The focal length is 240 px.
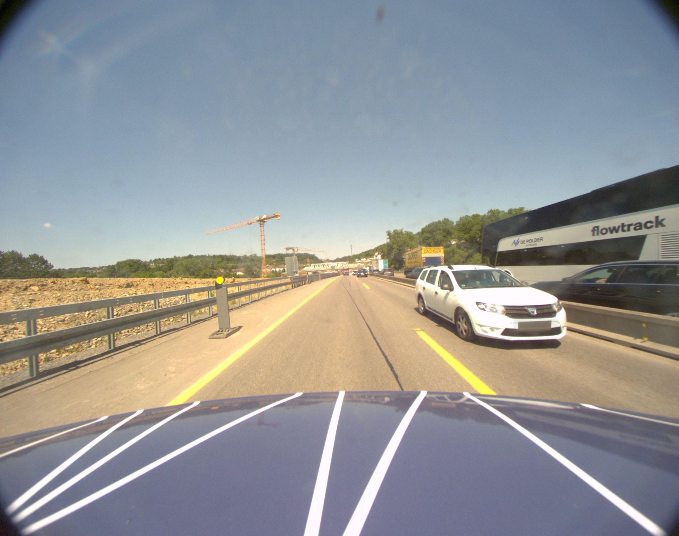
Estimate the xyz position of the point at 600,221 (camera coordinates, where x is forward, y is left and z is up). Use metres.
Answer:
(7.93, -8.68, 1.54)

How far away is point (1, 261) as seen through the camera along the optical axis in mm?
60309

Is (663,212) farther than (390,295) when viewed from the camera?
No

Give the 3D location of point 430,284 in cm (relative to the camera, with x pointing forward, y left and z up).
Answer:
(693, -263, -47)

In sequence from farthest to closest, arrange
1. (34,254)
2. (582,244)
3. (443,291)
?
(34,254) → (582,244) → (443,291)

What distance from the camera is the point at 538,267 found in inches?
419

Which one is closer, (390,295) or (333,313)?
(333,313)

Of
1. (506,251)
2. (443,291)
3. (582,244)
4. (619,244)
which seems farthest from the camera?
(506,251)

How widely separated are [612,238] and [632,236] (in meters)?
0.57

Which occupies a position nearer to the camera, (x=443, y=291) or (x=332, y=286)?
(x=443, y=291)

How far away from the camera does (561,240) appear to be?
371 inches

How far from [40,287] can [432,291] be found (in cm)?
1570

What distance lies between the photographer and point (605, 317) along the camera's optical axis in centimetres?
437

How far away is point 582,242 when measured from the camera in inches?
337

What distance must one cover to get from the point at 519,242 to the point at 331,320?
33.7 ft

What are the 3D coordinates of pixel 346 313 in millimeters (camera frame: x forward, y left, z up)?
(8974, -282, -1690)

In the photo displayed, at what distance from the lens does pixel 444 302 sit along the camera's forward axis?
5924 millimetres

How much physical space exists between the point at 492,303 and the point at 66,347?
8.48 m

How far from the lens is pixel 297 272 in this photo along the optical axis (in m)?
25.6

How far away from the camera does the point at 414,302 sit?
7898 millimetres

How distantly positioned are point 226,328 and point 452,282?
676 cm

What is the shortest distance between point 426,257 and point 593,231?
18.9 meters

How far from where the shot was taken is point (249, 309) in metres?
11.1
